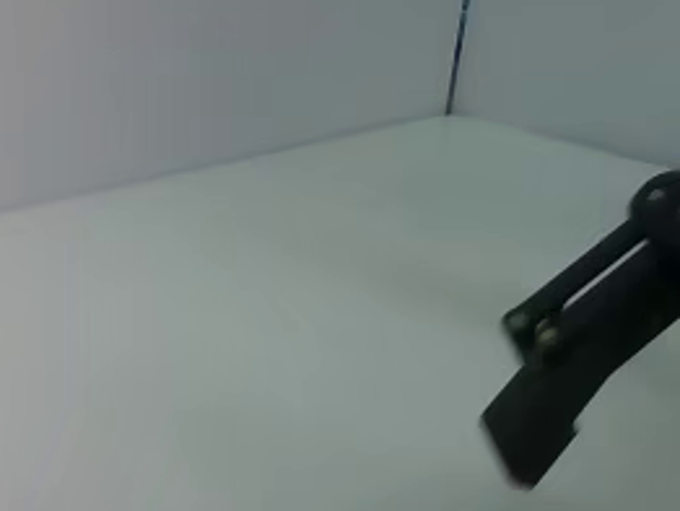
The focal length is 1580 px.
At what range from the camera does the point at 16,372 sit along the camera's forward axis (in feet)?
1.549

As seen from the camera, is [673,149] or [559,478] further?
[673,149]

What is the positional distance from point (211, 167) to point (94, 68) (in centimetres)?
9.3

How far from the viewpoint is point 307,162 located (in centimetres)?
74.4

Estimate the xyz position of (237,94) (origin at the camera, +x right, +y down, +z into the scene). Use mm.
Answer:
(-45, -71, 716)

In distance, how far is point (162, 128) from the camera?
0.679 metres

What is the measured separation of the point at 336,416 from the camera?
472 millimetres

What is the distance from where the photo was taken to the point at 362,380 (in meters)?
0.502

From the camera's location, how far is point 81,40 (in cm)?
62.2

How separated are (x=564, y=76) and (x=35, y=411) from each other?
49.0 cm

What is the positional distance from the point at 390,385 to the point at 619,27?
41.0cm

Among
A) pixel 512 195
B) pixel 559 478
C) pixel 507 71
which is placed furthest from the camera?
pixel 507 71

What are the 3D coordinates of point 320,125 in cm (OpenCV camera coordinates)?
(-0.9, -6.3, 78.1)

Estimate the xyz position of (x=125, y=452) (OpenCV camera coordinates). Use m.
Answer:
(-0.057, 0.053, 0.431)

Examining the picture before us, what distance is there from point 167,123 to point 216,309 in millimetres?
157

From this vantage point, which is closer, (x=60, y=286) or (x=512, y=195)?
(x=60, y=286)

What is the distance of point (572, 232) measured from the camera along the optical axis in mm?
703

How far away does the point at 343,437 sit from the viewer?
0.459 metres

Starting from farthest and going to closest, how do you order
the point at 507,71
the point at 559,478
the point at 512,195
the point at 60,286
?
the point at 507,71 > the point at 512,195 > the point at 60,286 > the point at 559,478

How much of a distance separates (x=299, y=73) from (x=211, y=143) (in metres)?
0.066

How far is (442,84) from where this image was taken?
2.867 ft

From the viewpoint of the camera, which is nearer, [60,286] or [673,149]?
[60,286]

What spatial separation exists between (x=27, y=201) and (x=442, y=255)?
0.528 ft
